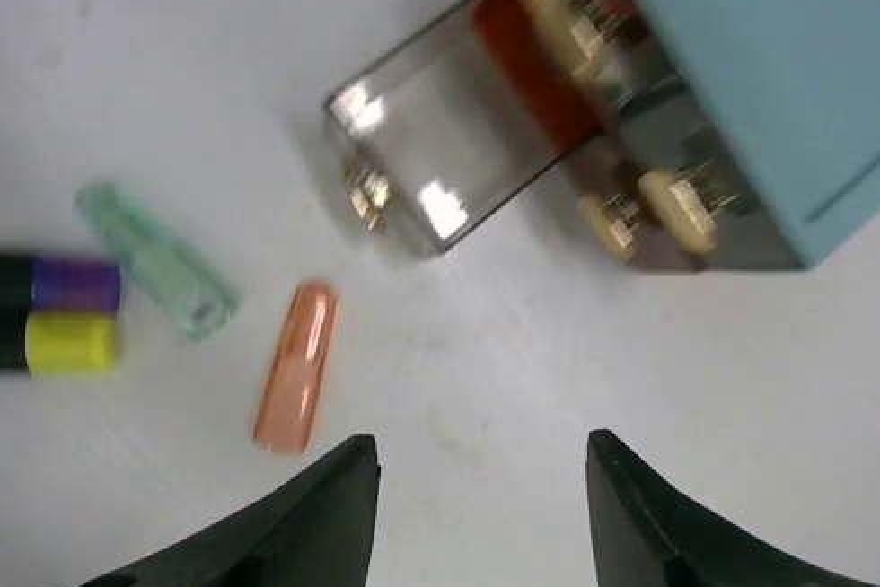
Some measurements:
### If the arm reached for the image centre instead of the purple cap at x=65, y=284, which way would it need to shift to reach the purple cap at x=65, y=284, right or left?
left

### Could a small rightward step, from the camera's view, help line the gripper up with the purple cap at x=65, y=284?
no

